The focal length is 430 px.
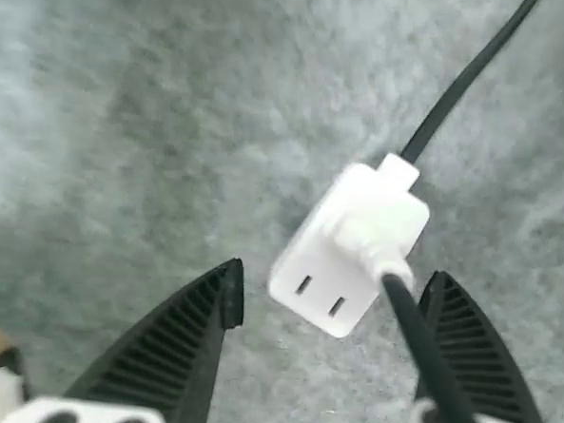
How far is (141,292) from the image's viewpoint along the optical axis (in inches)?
6.19

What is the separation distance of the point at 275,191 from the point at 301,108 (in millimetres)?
29

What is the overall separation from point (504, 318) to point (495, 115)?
0.220 feet

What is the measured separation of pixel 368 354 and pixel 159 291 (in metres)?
0.078

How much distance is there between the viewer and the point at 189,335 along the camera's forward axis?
0.318 feet

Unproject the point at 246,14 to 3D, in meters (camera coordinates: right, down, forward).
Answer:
(-0.011, -0.063, 0.137)

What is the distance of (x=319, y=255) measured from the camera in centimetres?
12.9

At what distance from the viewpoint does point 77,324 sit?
0.162 m

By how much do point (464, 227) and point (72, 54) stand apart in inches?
5.61

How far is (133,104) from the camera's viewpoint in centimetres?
14.5

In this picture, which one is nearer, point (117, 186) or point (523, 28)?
point (523, 28)

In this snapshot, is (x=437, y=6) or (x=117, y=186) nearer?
(x=437, y=6)

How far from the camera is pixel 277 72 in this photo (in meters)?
0.139

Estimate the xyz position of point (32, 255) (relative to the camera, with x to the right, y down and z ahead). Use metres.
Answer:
(-0.092, 0.016, 0.159)

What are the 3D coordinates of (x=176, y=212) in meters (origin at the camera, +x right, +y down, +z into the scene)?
(-0.037, 0.000, 0.150)

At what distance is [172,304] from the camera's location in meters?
0.103

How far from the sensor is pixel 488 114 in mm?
134

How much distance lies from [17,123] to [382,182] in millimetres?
127

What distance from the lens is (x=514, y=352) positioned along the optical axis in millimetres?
146

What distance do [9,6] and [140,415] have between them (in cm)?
14.4
